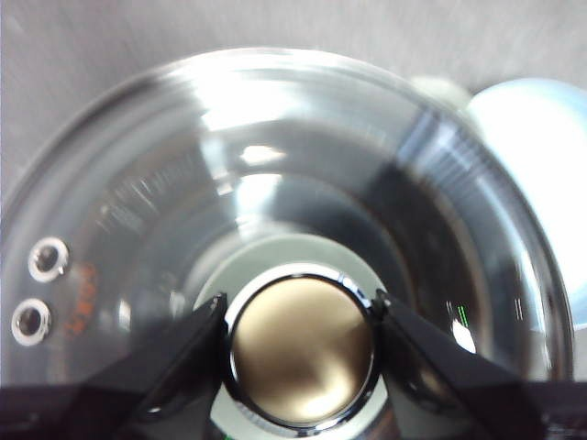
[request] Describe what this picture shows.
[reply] Seen from above, a gripper's dark fingers are around the tan knob of a shiny lid with a metal rim, with a pale blue and white rounded object to the right on a grey surface.
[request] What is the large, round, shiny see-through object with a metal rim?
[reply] A glass pot lid
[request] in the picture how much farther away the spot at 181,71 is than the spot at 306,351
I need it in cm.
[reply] Around 7.2 cm
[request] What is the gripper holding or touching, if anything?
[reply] The gripper's dark fingers are on either side of the round tan knob on the lid, and seem to be holding it.
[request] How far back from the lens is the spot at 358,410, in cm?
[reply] Around 10.6 cm
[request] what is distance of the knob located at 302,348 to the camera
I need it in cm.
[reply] Around 10.6 cm
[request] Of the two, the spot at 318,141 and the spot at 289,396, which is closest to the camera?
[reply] The spot at 289,396
